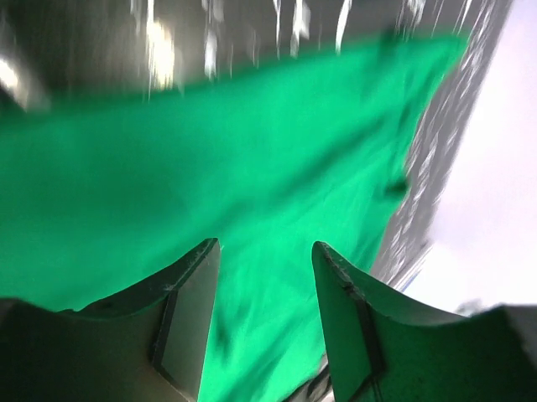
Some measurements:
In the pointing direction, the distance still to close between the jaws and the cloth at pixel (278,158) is 5.6 cm.
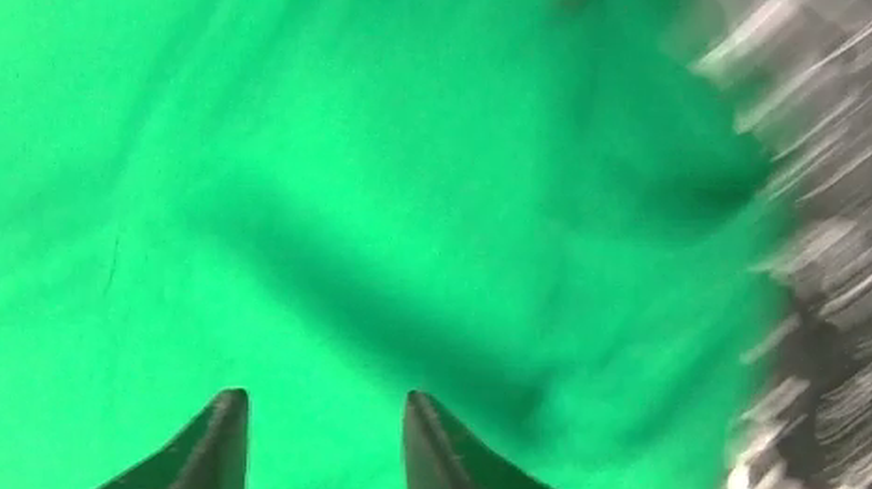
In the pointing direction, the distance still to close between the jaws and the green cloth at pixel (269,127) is 13.2 cm.
